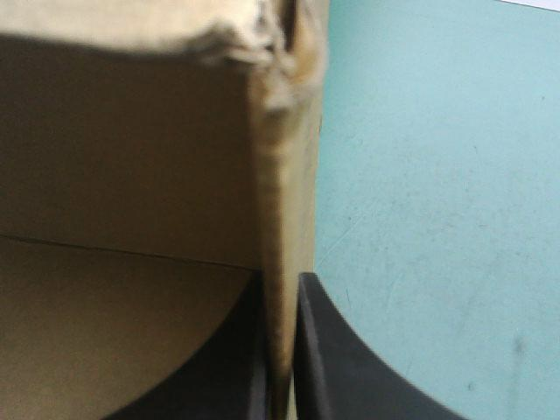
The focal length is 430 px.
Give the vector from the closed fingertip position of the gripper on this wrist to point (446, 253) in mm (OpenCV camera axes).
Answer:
(106, 9, 157)

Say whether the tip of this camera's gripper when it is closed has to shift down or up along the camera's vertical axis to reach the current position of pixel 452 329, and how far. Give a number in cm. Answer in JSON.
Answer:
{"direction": "down", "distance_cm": 4.8}

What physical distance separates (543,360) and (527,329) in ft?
0.059

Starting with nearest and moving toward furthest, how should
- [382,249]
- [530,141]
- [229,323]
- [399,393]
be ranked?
[399,393] → [229,323] → [382,249] → [530,141]

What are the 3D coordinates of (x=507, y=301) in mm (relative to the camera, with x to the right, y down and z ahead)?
(137, 67, 261)

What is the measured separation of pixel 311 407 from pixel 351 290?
0.202 metres

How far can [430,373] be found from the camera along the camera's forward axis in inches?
9.32

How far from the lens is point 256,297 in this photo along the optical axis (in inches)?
4.00

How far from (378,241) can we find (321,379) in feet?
0.728

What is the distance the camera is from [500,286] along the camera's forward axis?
26.6cm

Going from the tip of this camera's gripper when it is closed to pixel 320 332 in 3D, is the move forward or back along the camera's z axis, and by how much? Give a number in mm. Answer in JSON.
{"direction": "back", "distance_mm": 36}

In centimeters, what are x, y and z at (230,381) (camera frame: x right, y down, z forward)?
(-0.8, 3.1, 6.9)

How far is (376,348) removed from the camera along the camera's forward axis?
24.4 centimetres

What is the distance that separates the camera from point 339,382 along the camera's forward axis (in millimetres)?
70

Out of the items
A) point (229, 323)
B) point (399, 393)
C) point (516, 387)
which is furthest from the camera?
point (516, 387)

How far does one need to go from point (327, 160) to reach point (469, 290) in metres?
0.130

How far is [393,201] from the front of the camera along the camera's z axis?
303 millimetres

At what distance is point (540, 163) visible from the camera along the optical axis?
0.323 metres

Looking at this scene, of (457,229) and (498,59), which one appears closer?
(457,229)

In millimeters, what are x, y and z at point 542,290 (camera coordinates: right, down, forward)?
(159, 62, 264)

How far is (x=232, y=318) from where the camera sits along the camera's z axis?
0.092m

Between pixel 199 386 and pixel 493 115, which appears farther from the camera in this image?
pixel 493 115

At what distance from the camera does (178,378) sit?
0.230 ft

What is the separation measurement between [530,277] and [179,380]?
0.866 feet

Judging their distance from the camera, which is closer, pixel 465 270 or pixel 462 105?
pixel 465 270

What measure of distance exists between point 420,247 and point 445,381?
3.18 inches

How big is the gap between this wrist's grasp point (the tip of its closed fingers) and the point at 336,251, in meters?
0.162
